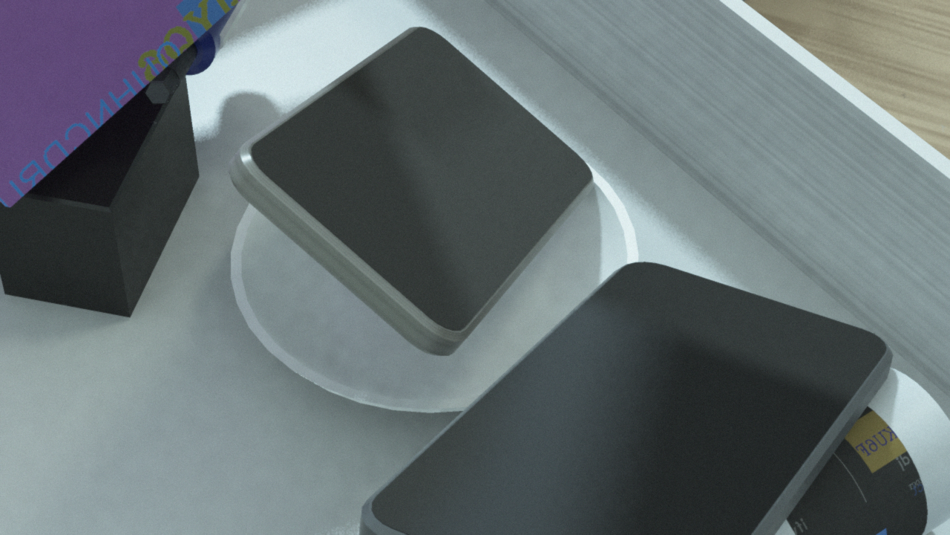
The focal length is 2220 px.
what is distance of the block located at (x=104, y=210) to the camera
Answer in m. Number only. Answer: 0.603
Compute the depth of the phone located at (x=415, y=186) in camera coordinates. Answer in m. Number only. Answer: 0.557
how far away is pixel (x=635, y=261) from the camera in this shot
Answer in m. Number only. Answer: 0.615
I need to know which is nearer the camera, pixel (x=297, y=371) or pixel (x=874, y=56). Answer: pixel (x=297, y=371)
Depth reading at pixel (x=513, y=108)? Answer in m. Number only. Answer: 0.632
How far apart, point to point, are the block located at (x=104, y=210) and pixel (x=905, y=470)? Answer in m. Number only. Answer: 0.224
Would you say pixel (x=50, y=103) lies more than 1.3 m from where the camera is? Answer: no
